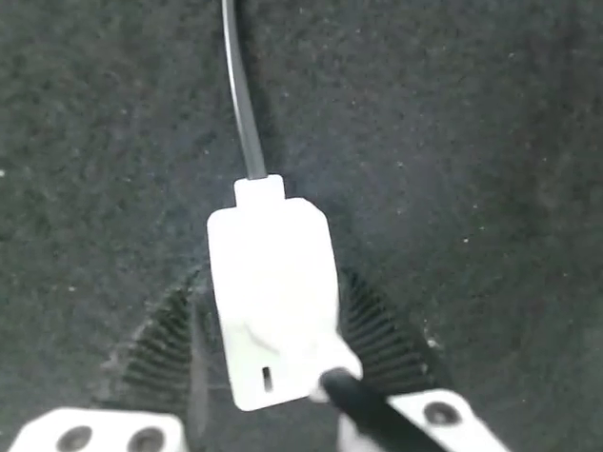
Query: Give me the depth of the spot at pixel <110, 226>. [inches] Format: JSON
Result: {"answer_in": 4.5}
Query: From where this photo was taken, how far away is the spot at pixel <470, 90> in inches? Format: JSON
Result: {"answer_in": 4.3}
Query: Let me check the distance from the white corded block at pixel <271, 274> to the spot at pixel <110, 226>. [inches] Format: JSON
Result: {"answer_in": 1.8}
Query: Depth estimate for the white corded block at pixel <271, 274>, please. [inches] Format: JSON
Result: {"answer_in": 4.0}
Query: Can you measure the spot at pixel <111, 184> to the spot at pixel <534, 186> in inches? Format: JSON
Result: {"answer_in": 4.4}
